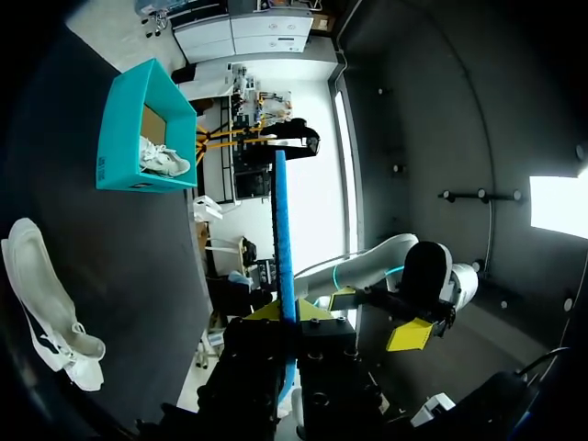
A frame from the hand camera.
Operator: How far away from the viewer does the spot at pixel column 174, row 344 sit? I need it in cm.
Robot: 48 cm, roughly.
Operator: Tell me the distance from the viewpoint to the spot at pixel column 413, row 151. I need it in cm.
Robot: 233 cm, roughly.
Operator: How far is the spot at pixel column 377, row 76 from me, looking through this camera? I need it in cm.
Robot: I'd say 256 cm.
Operator: How much more remote from the camera is the spot at pixel column 243, row 175 than the spot at pixel column 161, row 276? I need it in cm.
Robot: 214 cm, approximately.
